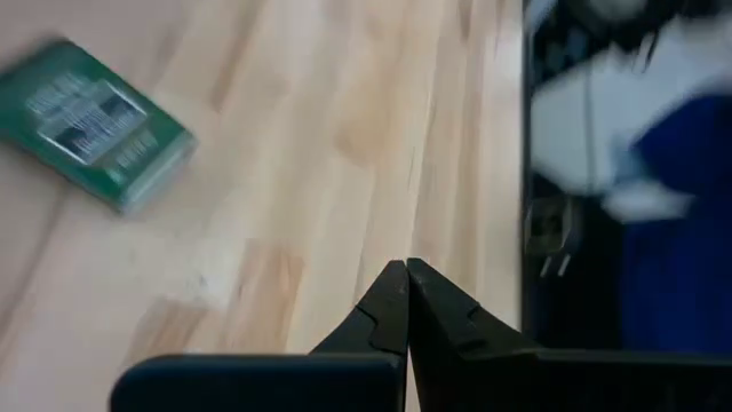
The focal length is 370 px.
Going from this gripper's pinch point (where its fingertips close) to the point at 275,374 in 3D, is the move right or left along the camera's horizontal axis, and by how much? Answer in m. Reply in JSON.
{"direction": "left", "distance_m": 0.019}

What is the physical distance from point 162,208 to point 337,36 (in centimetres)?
21.6

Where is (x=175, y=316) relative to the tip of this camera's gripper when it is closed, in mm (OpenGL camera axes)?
(-124, -44, -107)

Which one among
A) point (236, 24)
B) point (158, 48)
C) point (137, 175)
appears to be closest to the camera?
point (137, 175)

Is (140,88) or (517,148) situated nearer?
(140,88)

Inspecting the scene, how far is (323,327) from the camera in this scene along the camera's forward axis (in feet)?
0.86

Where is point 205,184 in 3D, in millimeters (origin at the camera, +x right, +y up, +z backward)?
(-108, 16, -244)

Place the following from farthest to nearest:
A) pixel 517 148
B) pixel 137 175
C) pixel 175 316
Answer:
1. pixel 517 148
2. pixel 175 316
3. pixel 137 175

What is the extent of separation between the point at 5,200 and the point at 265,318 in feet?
0.50

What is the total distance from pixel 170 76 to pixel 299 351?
0.20 m

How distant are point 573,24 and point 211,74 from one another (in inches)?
23.94

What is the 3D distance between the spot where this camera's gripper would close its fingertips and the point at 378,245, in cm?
19.6

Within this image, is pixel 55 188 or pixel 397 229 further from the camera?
pixel 397 229

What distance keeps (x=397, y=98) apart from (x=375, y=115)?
3.6 cm

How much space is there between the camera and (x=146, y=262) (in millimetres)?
215

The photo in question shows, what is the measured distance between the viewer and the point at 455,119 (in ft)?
1.31

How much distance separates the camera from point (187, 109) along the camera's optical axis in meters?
0.25

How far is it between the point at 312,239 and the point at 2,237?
169 millimetres

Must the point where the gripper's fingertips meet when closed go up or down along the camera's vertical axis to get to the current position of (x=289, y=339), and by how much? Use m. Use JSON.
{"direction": "down", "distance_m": 0.068}

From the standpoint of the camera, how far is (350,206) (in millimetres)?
301

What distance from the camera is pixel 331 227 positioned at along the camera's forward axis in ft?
0.94

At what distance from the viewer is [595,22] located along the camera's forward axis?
0.63m

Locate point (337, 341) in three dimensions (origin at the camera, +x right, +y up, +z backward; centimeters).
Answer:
(-0.5, -2.2, -6.2)

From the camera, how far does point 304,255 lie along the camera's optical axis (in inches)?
10.59

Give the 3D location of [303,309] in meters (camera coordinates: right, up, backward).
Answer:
(-0.046, -0.070, -0.259)

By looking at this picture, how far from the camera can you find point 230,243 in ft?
0.80

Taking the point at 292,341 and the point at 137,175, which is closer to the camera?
the point at 137,175
